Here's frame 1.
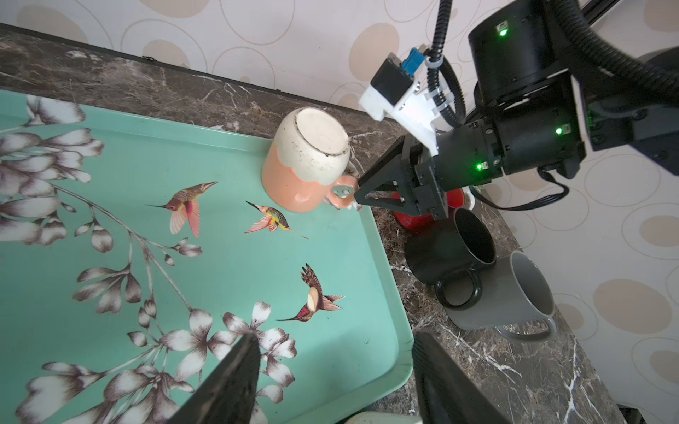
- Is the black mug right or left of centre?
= right
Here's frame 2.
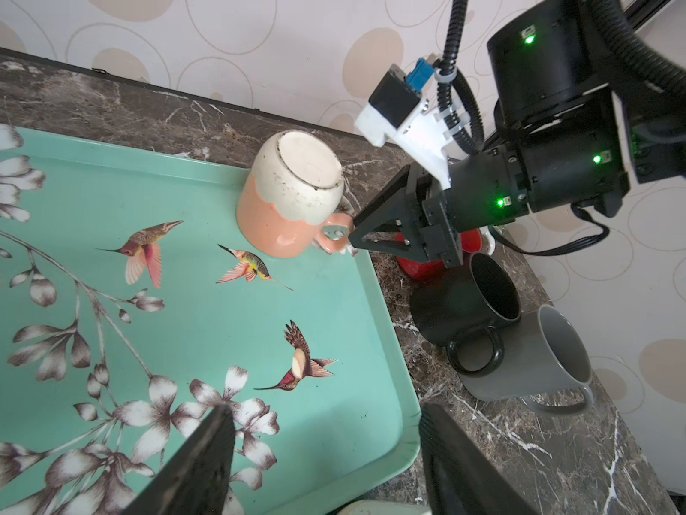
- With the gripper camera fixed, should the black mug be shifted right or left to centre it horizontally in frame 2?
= left
